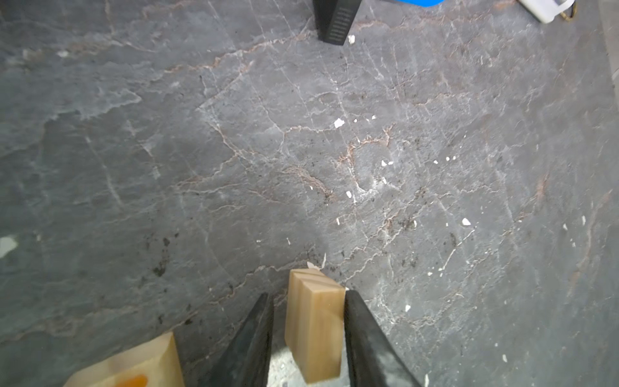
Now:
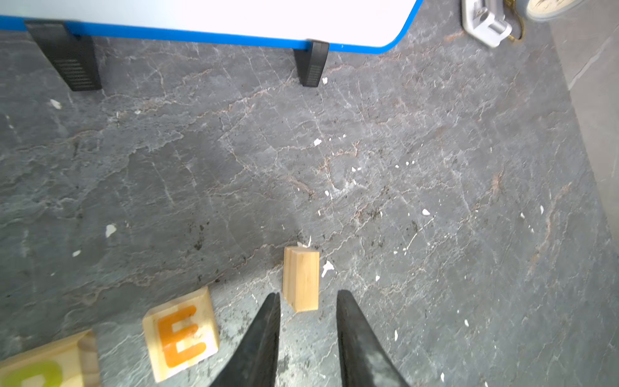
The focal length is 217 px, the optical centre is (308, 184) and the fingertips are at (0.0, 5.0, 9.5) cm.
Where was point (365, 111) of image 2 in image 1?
[400, 87]
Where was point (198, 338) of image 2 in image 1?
out of view
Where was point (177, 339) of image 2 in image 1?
out of view
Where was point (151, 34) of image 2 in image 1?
out of view
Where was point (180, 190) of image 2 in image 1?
[132, 183]
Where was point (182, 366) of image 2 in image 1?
out of view
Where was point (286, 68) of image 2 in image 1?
[301, 15]
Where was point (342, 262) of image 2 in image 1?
[366, 288]
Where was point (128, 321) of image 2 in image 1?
out of view
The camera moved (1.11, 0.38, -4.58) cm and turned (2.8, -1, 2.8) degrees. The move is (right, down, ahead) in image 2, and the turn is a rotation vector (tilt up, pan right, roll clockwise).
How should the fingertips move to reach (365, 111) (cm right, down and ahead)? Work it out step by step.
Match in image 1: (400, 87)
Lens distortion: small
Corrected for the turn = (400, 87) rotated by (-2.8, 1, -2.8) degrees = (398, 94)
Disparity in x = 398 - 365 = 33 px
Pixels from centre = 398 - 308 = 90 px
Depth = (focal length * move right - pixels from centre * move ahead) / disparity = (217 * 1.11 - 90 * (-4.58)) / 33 = (240.87 - (-412.2)) / 33 = 653.07 / 33 = 19.8 cm
Right of the camera ≈ 5.2 cm
Down from the camera ≈ -6.2 cm
From the fingertips = (right, down, depth) - fingertips = (5.2, -6.2, 19.8) - (0.0, 5.0, 9.5) = (5.2, -11.2, 10.3) cm
Would closing now pinch that exact spot? no
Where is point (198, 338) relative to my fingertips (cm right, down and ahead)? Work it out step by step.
Match in image 1: out of view, so can't triangulate
Estimated depth ≈ 11.3 cm
Right of the camera ≈ -5.8 cm
Down from the camera ≈ 7.5 cm
From the fingertips = (right, down, depth) - fingertips = (-5.8, 7.5, 11.3) - (0.0, 5.0, 9.5) = (-5.8, 2.5, 1.8) cm
Would closing now pinch that exact spot? no
